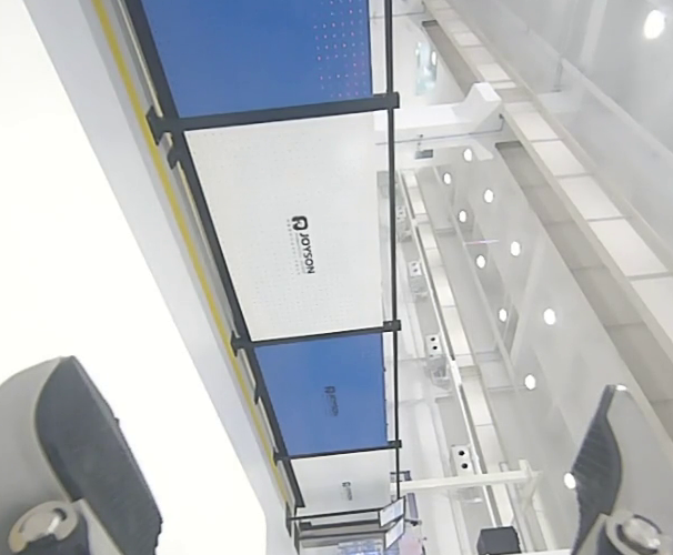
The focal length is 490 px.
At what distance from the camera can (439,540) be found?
14.545 ft

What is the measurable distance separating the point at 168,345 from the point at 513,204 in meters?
5.762

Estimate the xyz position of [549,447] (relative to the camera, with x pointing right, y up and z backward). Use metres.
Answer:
(2.115, -1.719, -4.715)

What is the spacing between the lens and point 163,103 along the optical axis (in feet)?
5.839

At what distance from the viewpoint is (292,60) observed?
5.564 ft

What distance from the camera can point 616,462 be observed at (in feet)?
0.299

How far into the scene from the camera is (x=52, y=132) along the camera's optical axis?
0.361 metres

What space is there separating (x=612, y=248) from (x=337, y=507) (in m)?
3.226

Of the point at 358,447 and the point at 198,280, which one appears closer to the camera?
the point at 198,280

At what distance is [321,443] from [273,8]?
2.191 m

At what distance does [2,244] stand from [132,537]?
0.262 m

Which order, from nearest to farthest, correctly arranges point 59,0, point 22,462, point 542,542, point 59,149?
point 22,462
point 59,149
point 59,0
point 542,542

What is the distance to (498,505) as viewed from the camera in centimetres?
462.9

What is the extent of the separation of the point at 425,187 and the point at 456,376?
99.88 inches

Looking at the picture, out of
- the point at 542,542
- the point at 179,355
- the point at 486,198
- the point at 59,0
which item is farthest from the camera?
the point at 486,198

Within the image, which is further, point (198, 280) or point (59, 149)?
point (198, 280)

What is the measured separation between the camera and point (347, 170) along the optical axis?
1.927 metres

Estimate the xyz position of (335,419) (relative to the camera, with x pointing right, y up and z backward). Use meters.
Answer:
(0.003, -0.827, -2.729)

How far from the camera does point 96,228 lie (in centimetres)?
40.9

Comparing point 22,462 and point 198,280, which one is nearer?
point 22,462

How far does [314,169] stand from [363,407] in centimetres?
137.8

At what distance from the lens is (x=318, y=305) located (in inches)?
89.44

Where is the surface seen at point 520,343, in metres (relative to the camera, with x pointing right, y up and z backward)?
(2.041, -0.775, -5.399)
